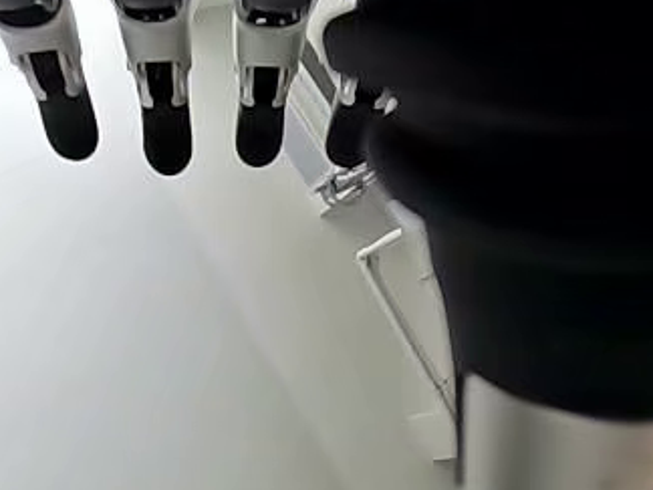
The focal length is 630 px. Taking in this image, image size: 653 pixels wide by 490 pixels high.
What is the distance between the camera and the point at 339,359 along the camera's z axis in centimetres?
123.4

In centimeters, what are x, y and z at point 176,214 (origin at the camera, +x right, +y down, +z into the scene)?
(-28.8, -5.6, 116.3)

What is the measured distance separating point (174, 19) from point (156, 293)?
3.266 ft

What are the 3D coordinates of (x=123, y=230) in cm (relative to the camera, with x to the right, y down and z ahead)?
(-37.0, -2.5, 109.9)

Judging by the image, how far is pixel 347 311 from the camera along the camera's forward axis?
128.1 centimetres

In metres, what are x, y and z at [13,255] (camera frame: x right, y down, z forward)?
(-0.522, 0.017, 0.985)

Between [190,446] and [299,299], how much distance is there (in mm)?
361

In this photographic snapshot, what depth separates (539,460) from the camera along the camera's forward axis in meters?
0.07

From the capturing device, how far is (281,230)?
49.92 inches

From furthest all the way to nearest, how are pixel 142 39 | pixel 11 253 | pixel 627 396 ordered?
pixel 11 253 > pixel 142 39 > pixel 627 396

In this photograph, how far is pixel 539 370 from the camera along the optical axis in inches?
2.56

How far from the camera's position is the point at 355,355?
1.26 meters

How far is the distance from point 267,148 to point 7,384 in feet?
2.96

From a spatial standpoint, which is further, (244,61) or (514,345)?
(244,61)

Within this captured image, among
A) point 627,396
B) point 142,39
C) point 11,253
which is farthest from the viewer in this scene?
point 11,253

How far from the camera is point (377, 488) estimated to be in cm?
117.7

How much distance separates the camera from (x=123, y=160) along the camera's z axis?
3.774 feet

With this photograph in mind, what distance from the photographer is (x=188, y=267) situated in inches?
44.69

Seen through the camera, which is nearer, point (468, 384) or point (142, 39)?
point (468, 384)

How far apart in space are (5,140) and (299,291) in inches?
23.92

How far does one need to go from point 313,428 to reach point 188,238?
1.400ft

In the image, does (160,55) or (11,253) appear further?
(11,253)

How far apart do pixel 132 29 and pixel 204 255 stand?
1.04 meters
